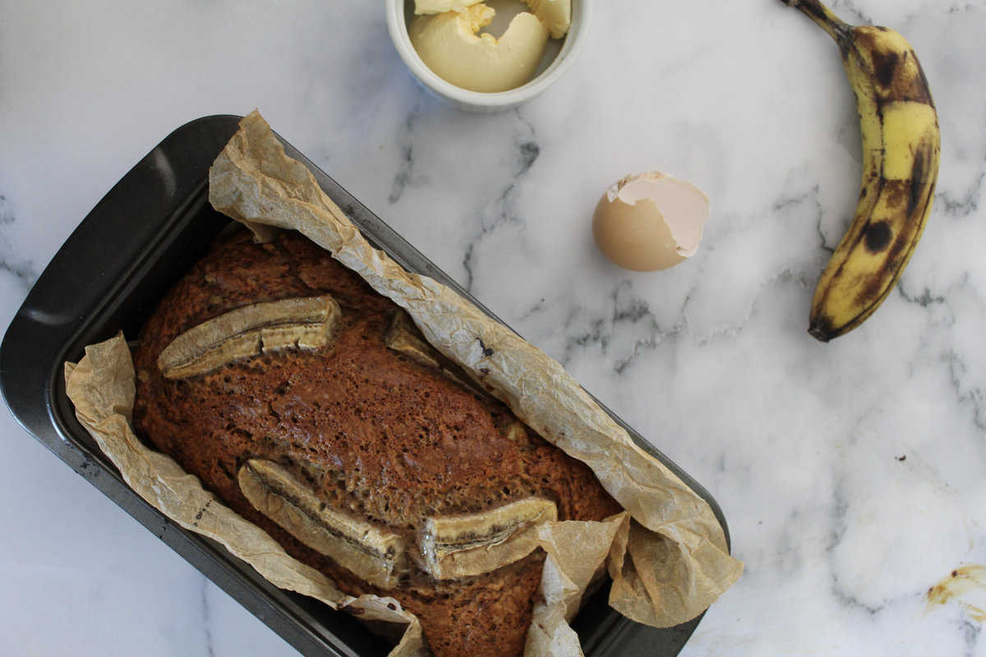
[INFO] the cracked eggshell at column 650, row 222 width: 4.7 cm
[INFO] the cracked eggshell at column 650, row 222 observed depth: 40.3 cm
